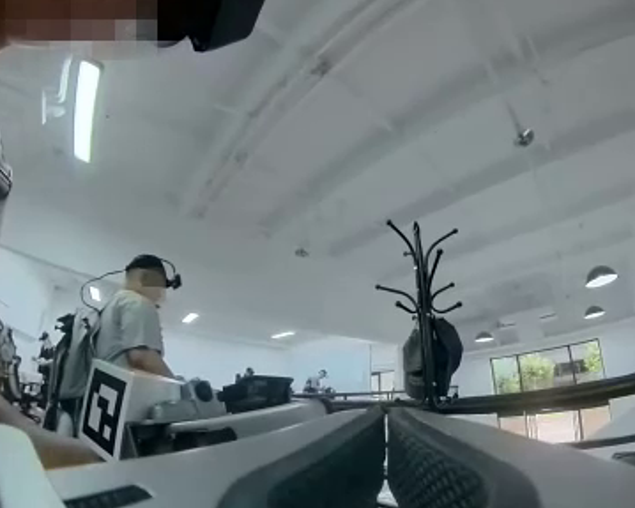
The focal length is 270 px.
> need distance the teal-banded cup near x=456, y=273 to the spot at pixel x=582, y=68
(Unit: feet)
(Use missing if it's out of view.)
missing
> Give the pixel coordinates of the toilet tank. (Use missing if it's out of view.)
missing
